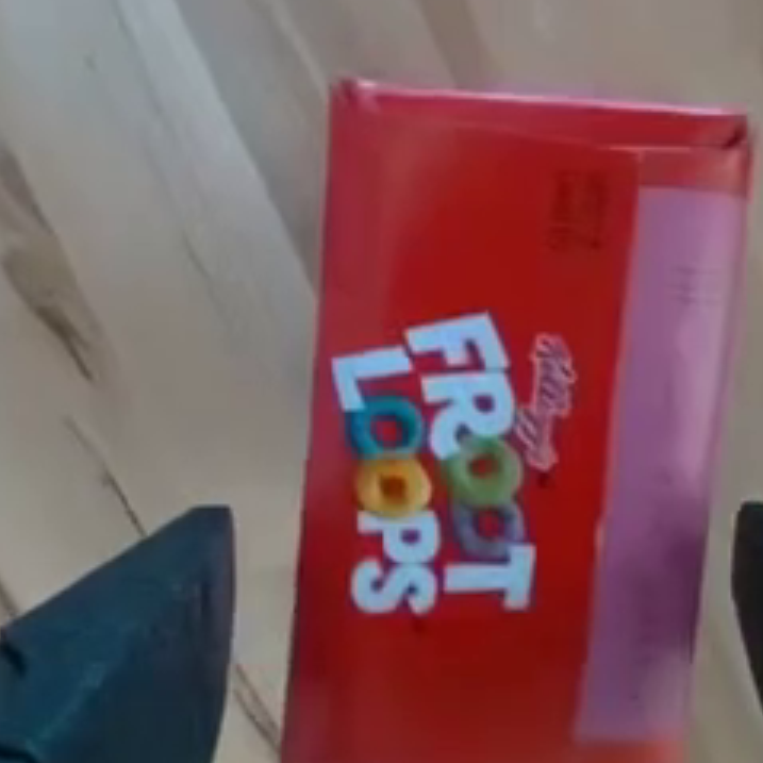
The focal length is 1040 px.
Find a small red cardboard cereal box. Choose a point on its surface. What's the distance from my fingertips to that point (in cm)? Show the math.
Where the fingertips would meet: at (502, 546), depth ≈ 10.9 cm
Small red cardboard cereal box: at (534, 215), depth ≈ 10.6 cm
Forward = object depth − fingertip depth = 10.6 − 10.9 = -0.3 cm
Right of the fingertips ≈ 0.3 cm
Down from the fingertips ≈ -3.4 cm
Distance = √(forward² + right² + down²) = √((-0.3)² + 0.3² + (-3.4)²) = 3.4 cm
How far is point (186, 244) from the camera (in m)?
0.215
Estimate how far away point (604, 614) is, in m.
0.109
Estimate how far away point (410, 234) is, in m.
0.106
